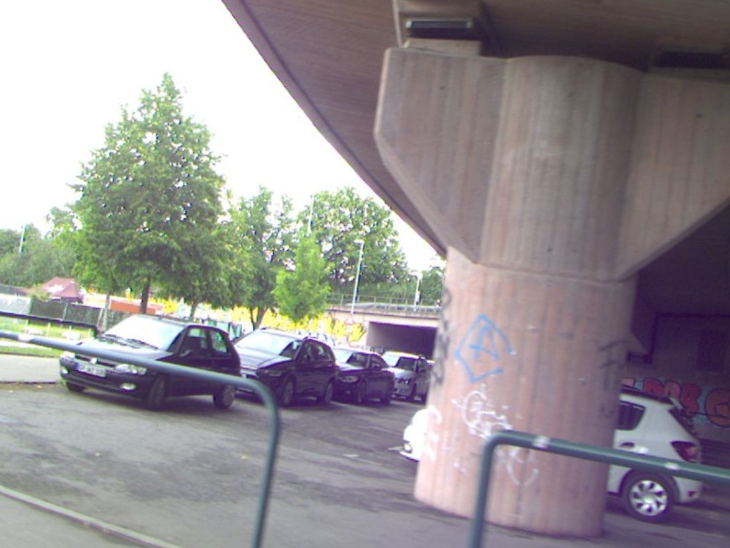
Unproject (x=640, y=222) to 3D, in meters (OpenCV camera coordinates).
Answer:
(2.70, -0.48, 8.77)

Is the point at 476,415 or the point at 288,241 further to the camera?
the point at 288,241

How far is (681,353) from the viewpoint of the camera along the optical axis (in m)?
42.0

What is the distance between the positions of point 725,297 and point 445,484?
3118 cm

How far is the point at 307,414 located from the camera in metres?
17.3

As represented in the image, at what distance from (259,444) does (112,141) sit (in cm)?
1917

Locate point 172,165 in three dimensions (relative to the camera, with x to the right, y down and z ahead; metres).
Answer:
(-6.94, -3.72, 31.42)

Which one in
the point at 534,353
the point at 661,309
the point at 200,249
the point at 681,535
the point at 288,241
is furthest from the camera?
the point at 288,241

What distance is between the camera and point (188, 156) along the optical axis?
28.8 meters

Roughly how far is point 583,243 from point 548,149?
952 mm

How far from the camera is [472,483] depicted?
8577 millimetres

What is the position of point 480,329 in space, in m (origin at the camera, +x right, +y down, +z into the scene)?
(1.15, 0.54, 8.79)

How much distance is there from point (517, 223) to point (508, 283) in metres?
0.57

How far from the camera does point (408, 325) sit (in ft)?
250

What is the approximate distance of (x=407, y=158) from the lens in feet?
29.7

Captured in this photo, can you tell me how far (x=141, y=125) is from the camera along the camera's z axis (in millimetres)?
28752

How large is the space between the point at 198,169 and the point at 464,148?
70.2ft

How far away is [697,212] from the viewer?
873 cm

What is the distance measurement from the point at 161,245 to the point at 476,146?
65.4ft

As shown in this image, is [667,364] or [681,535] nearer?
[681,535]

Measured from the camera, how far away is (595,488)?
8.67m

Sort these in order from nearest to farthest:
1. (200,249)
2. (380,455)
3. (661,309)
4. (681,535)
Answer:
1. (681,535)
2. (380,455)
3. (200,249)
4. (661,309)

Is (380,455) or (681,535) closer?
(681,535)
